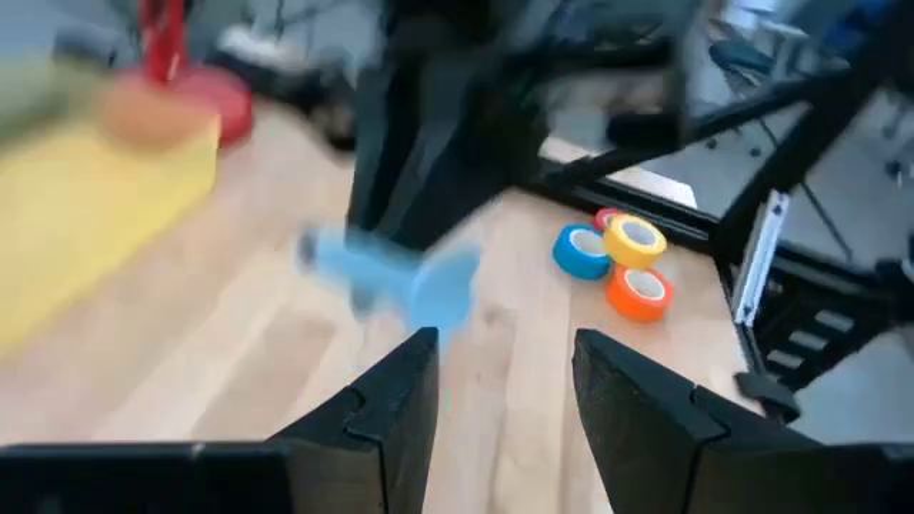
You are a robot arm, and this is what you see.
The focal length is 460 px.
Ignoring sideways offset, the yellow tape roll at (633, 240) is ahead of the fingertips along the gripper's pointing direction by 36.9cm.
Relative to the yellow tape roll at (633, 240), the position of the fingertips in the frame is lower.
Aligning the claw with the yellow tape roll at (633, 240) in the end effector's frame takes 17.0cm to the right and 8.9cm down.
